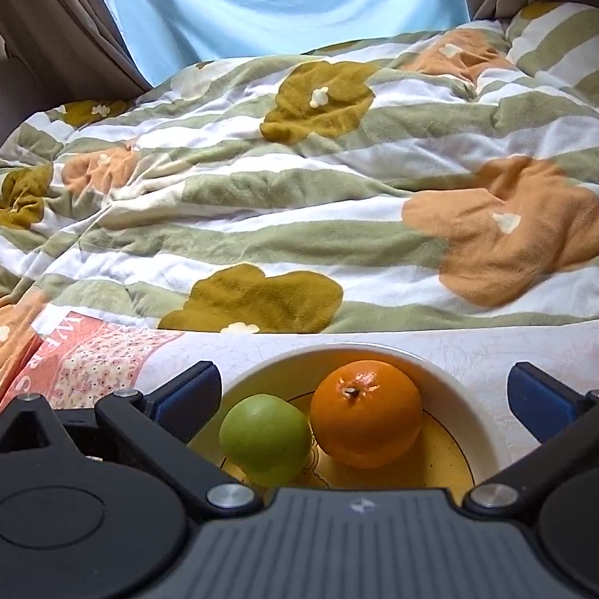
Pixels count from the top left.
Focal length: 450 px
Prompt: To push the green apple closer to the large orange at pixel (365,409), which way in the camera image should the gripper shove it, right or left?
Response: Right.

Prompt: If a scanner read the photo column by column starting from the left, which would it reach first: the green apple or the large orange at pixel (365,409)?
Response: The green apple.

